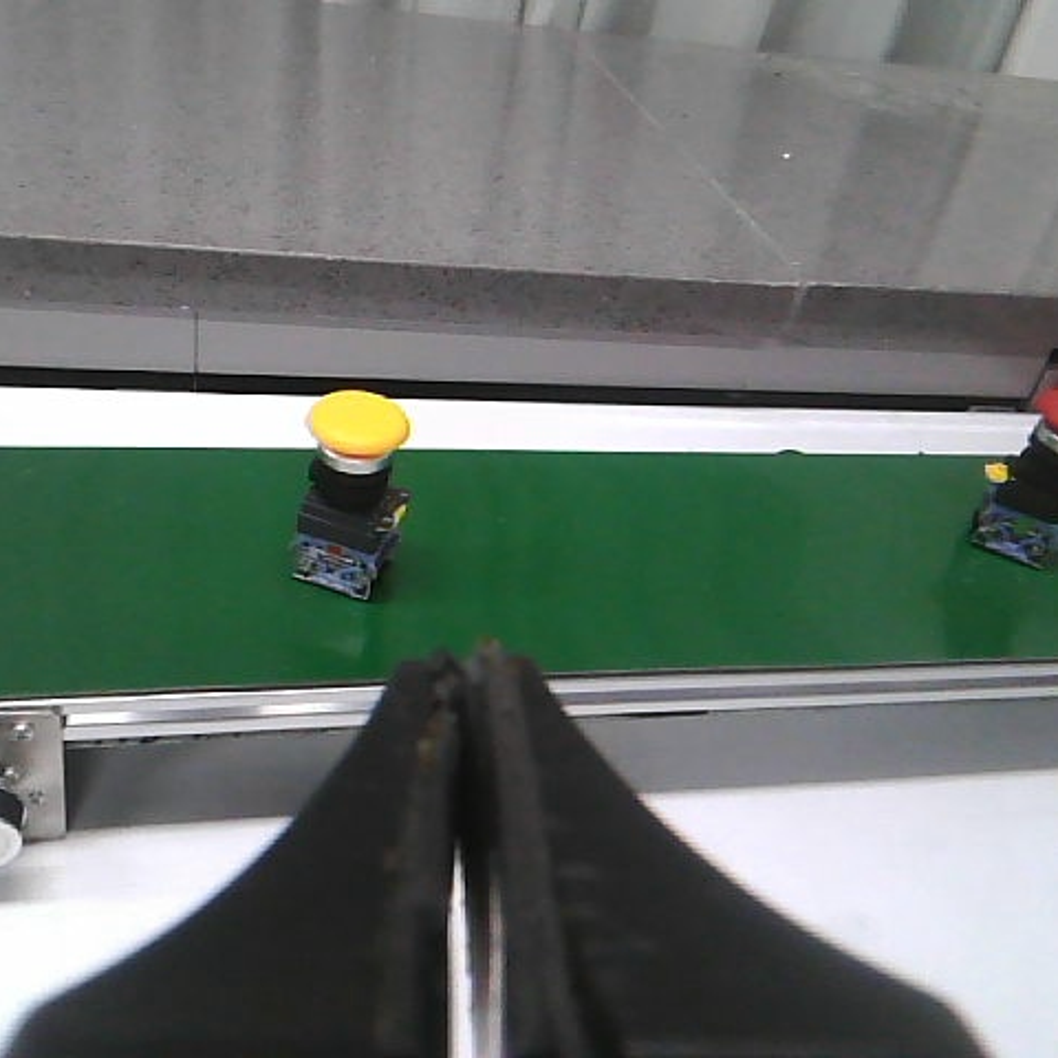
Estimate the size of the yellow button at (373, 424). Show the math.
Real size ≈ 3.7 cm
Endpoints: (309, 424), (408, 424)
Size in the image = 408 - 309 = 99 px
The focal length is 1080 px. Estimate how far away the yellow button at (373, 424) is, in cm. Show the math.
Depth = focal length × real size / size in the image = 1080 × 3.7 / 99 = 40.4 cm
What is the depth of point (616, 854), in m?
0.077
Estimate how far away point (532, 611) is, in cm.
43.4
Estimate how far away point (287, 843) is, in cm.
7.9
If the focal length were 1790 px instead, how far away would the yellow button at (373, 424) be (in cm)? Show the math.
Depth = focal length × real size / size in the image = 1790 × 3.7 / 99 = 66.9 cm
